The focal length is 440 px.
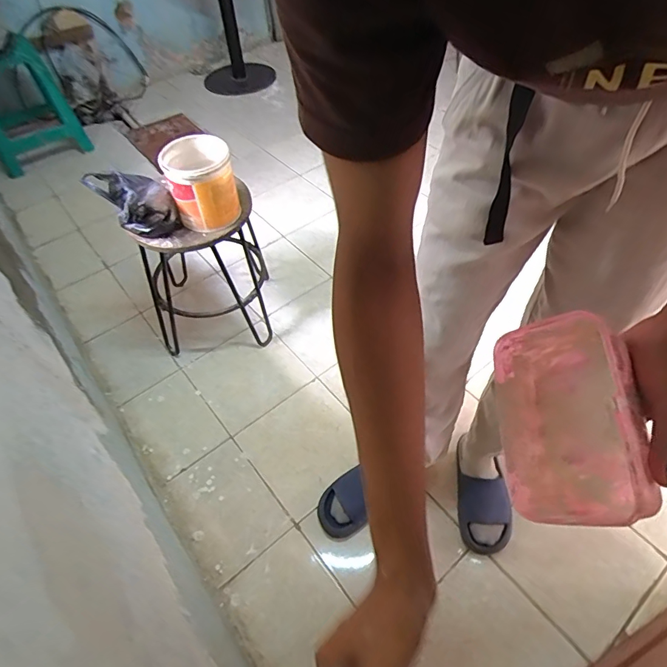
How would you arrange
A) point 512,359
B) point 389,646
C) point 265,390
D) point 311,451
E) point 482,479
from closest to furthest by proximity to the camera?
1. point 389,646
2. point 512,359
3. point 482,479
4. point 311,451
5. point 265,390

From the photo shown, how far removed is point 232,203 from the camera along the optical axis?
1.08 meters

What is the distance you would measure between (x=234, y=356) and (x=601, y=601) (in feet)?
3.68

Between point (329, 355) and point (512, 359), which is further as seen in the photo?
point (329, 355)

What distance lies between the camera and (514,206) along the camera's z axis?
56.0 cm

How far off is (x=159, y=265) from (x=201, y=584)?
33.79 inches

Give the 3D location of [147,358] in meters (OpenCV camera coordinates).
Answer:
(-0.604, 0.080, 1.438)

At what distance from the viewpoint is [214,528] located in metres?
1.09

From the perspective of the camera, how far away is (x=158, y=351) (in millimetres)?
1460

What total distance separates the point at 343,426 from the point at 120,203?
82.0cm

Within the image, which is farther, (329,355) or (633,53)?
(329,355)

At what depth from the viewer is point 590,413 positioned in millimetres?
453

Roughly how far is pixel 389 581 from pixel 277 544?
0.80m

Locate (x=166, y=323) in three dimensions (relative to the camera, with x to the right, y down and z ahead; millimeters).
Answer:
(-512, -31, 1356)

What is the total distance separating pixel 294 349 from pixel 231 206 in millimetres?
504

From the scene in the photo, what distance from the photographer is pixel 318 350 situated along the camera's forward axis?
1427mm

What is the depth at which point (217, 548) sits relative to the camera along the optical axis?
1060 millimetres

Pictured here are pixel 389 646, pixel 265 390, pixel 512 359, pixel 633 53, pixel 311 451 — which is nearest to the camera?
pixel 633 53

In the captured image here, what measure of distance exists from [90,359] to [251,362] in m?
0.51

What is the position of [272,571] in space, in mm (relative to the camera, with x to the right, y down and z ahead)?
(-140, 546, 1017)

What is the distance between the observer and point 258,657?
36.04 inches

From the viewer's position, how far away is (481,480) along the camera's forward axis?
1049 mm

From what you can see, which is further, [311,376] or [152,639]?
[311,376]
